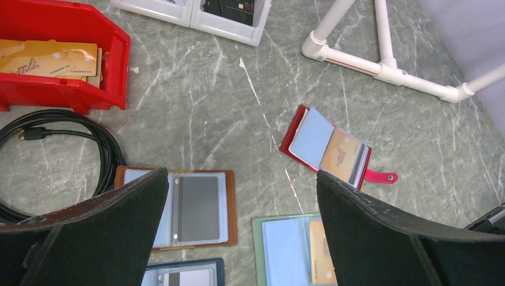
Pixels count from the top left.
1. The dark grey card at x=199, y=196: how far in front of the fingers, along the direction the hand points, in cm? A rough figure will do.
About 8 cm.
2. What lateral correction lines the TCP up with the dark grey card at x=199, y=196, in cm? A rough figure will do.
Left by 7 cm.
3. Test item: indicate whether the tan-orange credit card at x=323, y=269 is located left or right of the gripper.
Right.
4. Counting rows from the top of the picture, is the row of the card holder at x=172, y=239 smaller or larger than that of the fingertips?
Larger.
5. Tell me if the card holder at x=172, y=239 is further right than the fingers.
No.
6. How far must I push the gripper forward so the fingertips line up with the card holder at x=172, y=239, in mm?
About 30 mm.
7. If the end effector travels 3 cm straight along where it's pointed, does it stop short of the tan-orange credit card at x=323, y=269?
No.
